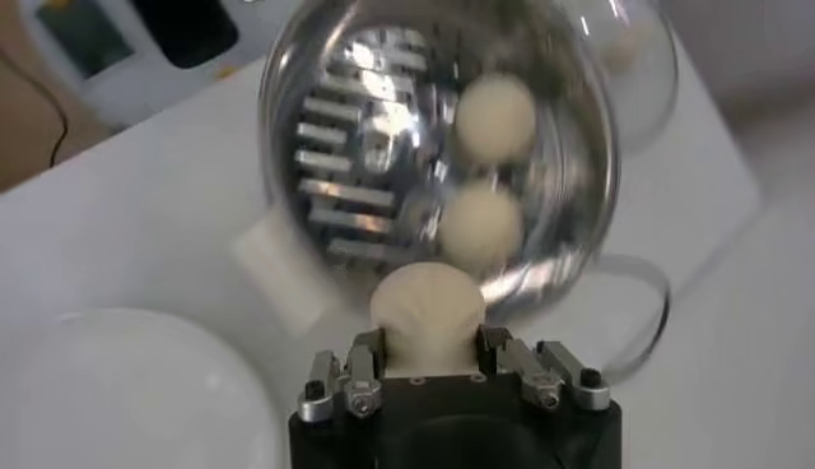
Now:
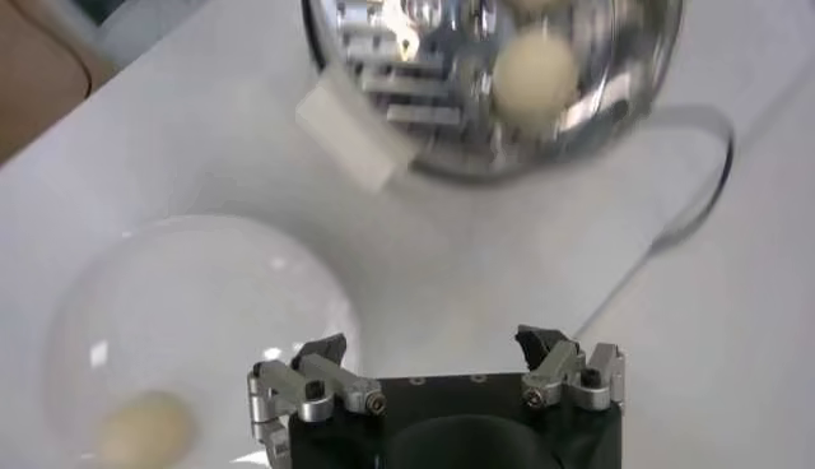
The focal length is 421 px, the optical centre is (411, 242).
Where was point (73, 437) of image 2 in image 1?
out of view
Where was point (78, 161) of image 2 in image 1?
[7, 236]
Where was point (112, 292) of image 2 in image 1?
[7, 380]
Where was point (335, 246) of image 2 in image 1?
[268, 352]
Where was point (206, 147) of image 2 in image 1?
[152, 237]
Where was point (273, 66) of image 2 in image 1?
[236, 167]
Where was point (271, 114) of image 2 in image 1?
[226, 212]
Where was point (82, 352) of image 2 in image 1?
out of view
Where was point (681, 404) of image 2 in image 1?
out of view
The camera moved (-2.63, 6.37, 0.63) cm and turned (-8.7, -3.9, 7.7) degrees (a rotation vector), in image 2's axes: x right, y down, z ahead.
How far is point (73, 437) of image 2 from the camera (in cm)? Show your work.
Same point in image 1: out of view, so can't triangulate
Depth by eye ≈ 42.3 cm
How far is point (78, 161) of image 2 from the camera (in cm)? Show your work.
Same point in image 1: (7, 236)
Lens distortion: small
Corrected for the turn = (7, 236) rotated by (8.7, 3.9, -7.7) degrees = (56, 224)
Shift in y = 224 − 161 = 63 px
Pixels from centre = 224 − 242 = -18 px
Depth = (focal length × move down − pixels from centre × move ahead) ÷ shift = (421 × 6.37 − (-18) × 0.63) ÷ 63 = (2681.77 − (-11.34)) ÷ 63 = 2693.11 ÷ 63 = 42.7 cm
